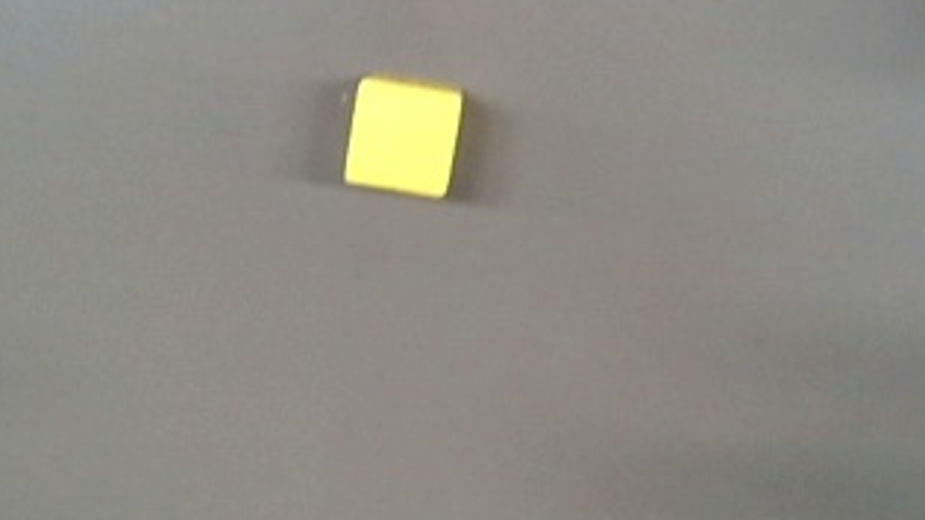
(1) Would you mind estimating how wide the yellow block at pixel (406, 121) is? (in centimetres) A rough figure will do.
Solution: around 5 centimetres
